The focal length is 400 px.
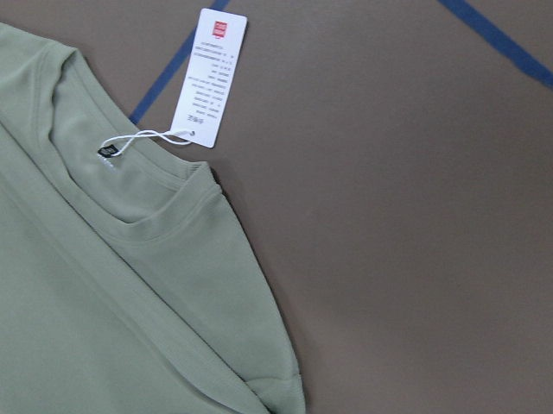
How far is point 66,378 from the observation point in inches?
14.53

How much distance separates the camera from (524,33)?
9.29 inches

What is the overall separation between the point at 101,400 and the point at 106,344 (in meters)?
0.05

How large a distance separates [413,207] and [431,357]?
0.322 feet

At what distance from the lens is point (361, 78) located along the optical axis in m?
0.27

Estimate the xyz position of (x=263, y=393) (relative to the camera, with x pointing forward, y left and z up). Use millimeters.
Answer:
(301, 11, -142)

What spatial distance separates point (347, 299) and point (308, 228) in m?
0.06

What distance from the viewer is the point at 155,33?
0.32 meters

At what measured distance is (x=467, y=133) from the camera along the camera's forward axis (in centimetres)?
24.8

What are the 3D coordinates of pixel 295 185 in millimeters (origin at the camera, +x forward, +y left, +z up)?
(286, -13, 14)

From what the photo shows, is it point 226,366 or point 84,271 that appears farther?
point 84,271

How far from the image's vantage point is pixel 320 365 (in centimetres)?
28.5

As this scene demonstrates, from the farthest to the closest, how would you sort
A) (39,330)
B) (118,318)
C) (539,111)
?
(39,330) > (118,318) > (539,111)

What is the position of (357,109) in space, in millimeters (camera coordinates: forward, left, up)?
(270, -54, 66)

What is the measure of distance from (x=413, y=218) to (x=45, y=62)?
0.34 meters

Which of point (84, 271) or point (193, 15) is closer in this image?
point (193, 15)

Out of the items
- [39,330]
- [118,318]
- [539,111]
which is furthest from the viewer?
[39,330]

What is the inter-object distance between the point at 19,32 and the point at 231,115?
23.8cm

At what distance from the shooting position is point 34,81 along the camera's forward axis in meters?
0.37

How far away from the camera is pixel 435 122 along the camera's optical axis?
25.4cm

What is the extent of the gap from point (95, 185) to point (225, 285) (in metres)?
0.15

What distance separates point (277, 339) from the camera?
0.968 ft

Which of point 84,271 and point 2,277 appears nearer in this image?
point 84,271
